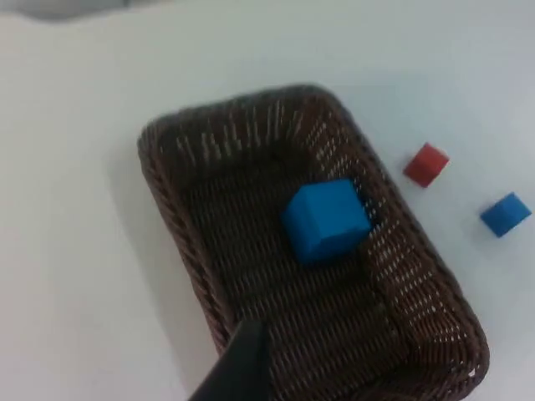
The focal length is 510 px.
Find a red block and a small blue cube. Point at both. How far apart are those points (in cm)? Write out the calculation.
Red block: pixel (430, 160), depth: about 52.0 cm
Small blue cube: pixel (326, 221), depth: about 41.5 cm
Gap in the image plane: about 13.0 cm
Depth gap = 52.0 - 41.5 = 10.5 cm
Straight-line distance = sqrt(gap in the image plane^2 + depth gap^2) = sqrt(13.0^2 + 10.5^2) = 16.7 cm
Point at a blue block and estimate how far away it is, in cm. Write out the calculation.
Location: (506, 215)
Opposite edges: (496, 202), (514, 226)
Apparent size = sqrt((514 - 496)^2 + (226 - 202)^2) = 30 px
Actual size: about 2.9 cm
Depth = focal length * actual size / apparent size = 510 * 2.9 / 30 = 49.3 cm
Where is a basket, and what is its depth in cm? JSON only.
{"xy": [376, 325], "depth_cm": 44.1}
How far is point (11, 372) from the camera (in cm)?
37.5
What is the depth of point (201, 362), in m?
0.405
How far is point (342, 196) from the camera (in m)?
0.431
